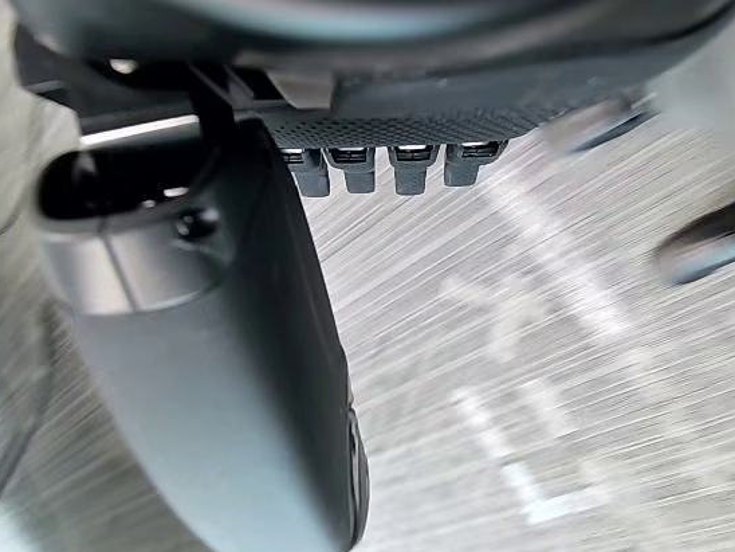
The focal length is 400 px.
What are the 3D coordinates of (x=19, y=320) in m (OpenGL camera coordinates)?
(-0.922, -0.116, -1.105)

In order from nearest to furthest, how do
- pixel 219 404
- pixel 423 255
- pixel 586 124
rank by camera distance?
pixel 219 404
pixel 586 124
pixel 423 255

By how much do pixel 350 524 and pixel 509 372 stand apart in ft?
2.153

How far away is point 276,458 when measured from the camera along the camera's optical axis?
6.9 cm

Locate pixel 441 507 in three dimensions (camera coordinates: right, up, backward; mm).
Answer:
(151, -469, -841)

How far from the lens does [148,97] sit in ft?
0.173

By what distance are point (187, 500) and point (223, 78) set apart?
0.217 ft

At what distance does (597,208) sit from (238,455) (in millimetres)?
615

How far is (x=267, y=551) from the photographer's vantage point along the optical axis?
7.8cm

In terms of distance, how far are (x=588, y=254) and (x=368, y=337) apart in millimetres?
397

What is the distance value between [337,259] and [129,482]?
3.181 feet

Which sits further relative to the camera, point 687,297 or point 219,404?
point 687,297

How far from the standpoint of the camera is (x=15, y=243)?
1.010m

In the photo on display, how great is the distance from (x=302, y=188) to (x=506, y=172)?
510 millimetres

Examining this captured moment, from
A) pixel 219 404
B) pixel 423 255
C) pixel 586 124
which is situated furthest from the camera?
pixel 423 255

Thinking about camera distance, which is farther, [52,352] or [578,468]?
[52,352]

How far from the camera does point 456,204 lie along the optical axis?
62.6 centimetres

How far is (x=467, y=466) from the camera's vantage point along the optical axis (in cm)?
78.7

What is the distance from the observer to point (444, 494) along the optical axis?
0.827m

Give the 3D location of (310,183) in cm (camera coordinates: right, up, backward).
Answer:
(-2.0, 3.2, -14.0)

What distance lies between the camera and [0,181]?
958mm

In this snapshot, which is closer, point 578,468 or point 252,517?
point 252,517

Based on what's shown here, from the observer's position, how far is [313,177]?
13.7 centimetres
